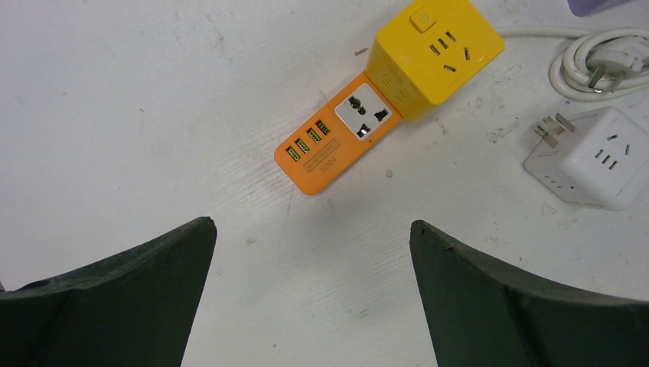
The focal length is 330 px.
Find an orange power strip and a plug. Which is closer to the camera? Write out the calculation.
Orange power strip: pixel (354, 120), depth ≈ 26.0 cm
Plug: pixel (588, 158), depth ≈ 23.0 cm
Comparison: 23.0 < 26.0
Closer: plug
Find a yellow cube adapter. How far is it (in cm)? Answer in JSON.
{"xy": [435, 45], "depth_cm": 19.8}
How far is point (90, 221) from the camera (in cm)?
30.2
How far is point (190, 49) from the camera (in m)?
0.294
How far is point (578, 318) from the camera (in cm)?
5.0
